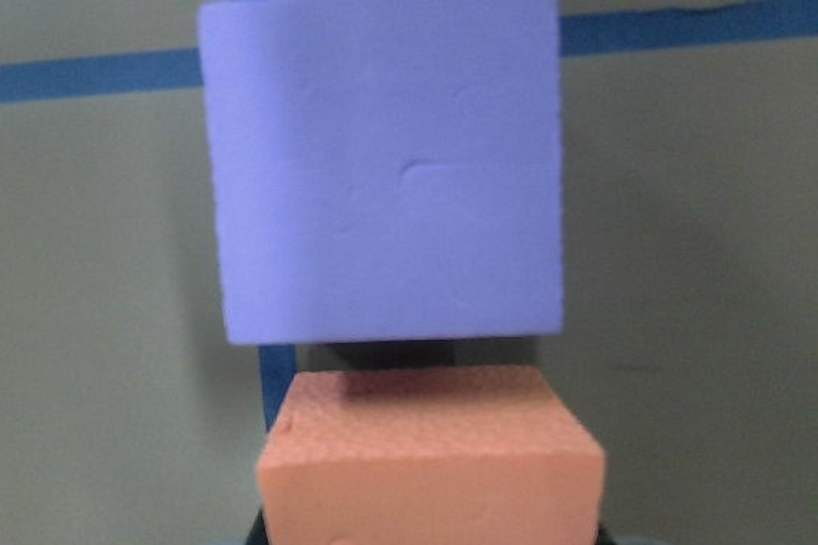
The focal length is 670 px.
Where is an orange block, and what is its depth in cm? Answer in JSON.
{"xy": [434, 494], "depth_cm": 11.0}
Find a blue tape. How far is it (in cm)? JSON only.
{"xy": [622, 32], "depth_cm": 16.8}
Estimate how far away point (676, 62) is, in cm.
16.9
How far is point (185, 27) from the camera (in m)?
0.175
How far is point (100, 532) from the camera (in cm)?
19.7
